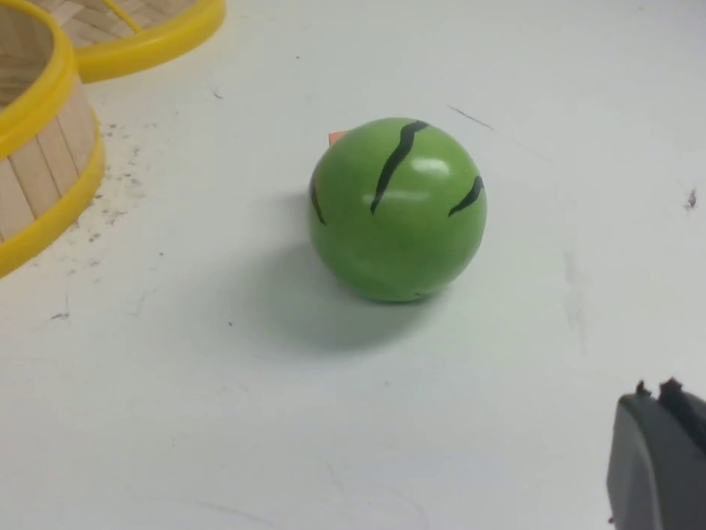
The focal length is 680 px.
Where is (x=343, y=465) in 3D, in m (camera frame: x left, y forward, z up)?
(0.003, 0.240, -0.071)

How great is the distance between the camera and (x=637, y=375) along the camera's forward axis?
264mm

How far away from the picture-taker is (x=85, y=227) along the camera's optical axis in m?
0.35

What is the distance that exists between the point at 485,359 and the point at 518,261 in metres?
0.06

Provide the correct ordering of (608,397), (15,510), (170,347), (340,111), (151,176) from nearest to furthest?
(15,510)
(608,397)
(170,347)
(151,176)
(340,111)

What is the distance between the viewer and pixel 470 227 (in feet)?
0.87

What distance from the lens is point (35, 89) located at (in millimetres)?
320

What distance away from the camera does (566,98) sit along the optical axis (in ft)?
1.41

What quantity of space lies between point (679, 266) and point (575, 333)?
0.07 meters

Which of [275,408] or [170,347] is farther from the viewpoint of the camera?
[170,347]

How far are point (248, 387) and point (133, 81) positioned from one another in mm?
279

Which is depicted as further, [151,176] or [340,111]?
[340,111]

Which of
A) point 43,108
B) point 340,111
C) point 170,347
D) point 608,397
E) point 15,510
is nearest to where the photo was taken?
point 15,510

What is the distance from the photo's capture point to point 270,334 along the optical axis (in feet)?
0.95

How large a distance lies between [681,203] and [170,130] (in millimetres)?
289

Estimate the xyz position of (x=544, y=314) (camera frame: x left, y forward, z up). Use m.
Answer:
(-0.083, 0.291, -0.021)

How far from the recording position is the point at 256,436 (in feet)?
0.82

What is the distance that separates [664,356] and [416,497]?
11.9 cm

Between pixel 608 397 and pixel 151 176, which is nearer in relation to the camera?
pixel 608 397

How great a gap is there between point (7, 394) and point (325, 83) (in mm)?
275

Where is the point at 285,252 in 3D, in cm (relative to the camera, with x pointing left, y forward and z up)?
(3.2, 32.8, 0.6)

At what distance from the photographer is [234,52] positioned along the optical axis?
1.617 feet

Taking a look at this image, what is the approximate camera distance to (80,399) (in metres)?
0.27
